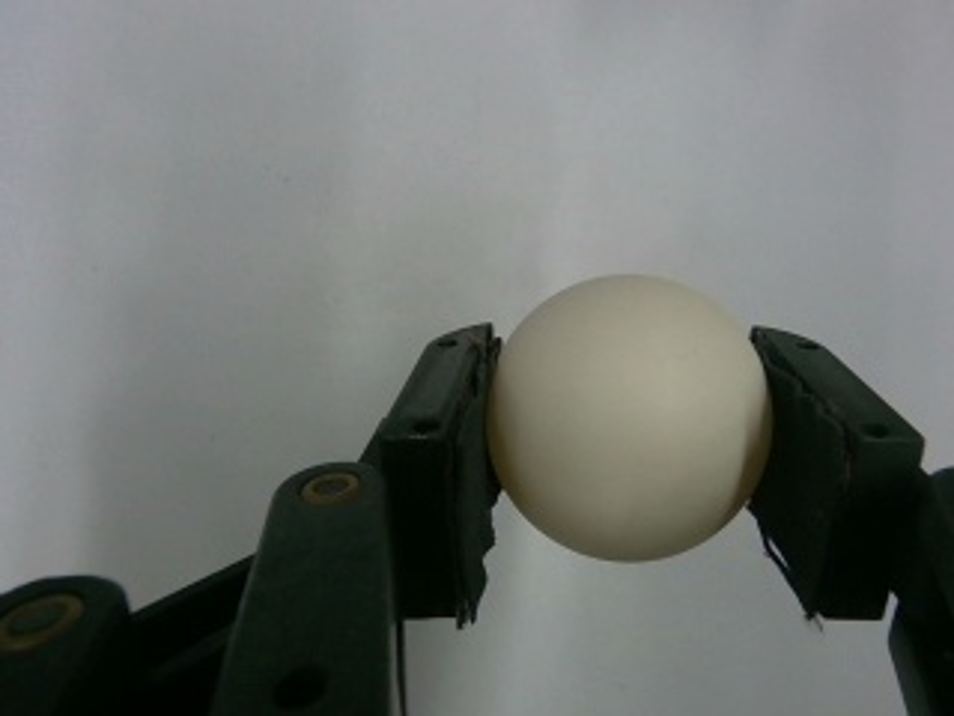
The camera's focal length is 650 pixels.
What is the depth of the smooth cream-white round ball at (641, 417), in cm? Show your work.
Real size ≈ 3.3 cm
Edges: (487, 417), (770, 417)
Apparent size = 770 - 487 = 283 px
Depth = focal length * real size / apparent size = 650 * 3.3 / 283 = 7.6 cm
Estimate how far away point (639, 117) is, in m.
0.195
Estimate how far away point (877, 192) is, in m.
0.205
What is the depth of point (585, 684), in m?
0.188
